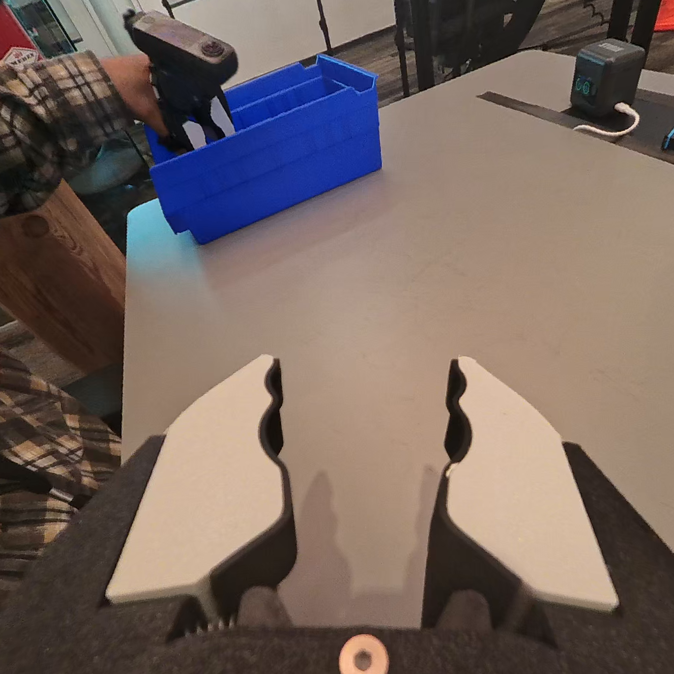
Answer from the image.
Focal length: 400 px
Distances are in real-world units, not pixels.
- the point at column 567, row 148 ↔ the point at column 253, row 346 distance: 42.8 centimetres
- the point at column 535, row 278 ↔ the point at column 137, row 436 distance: 35.8 centimetres
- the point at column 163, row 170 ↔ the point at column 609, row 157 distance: 48.5 centimetres
